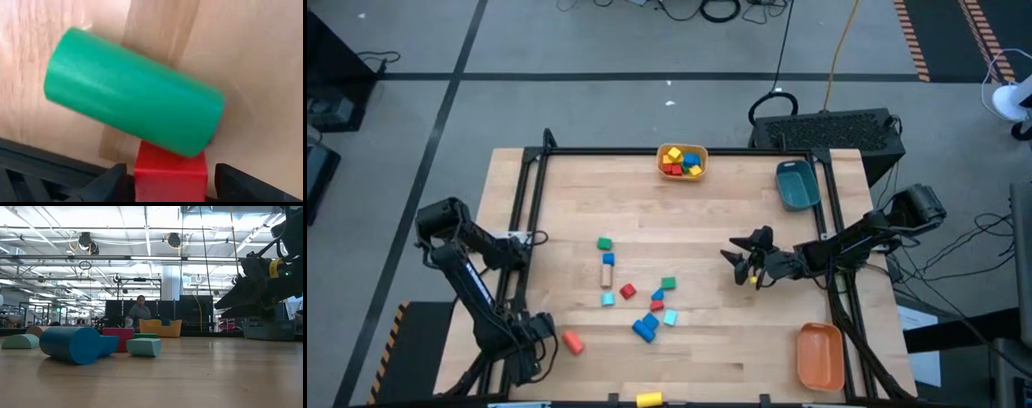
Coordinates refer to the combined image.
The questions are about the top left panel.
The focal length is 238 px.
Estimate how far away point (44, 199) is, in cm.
10.6
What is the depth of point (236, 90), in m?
0.103
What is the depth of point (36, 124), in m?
0.123
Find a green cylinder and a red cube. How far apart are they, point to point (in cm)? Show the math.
Green cylinder: at (129, 92), depth ≈ 7.7 cm
Red cube: at (171, 188), depth ≈ 9.6 cm
Offset in the image plane ≈ 3.9 cm
Depth offset = 9.6 - 7.7 = 1.9 cm
Straight-line distance = √(offset in the image plane² + depth offset²) = √(3.9² + 1.9²) = 4.3 cm
